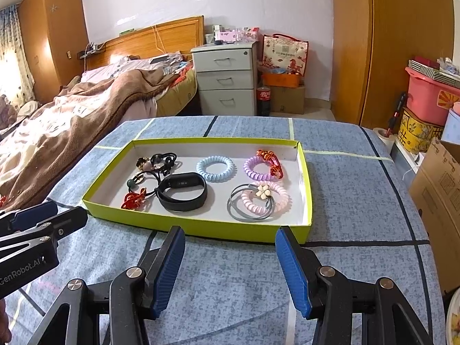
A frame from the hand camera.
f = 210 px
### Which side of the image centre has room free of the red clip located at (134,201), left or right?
right

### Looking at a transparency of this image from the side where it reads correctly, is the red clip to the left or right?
left

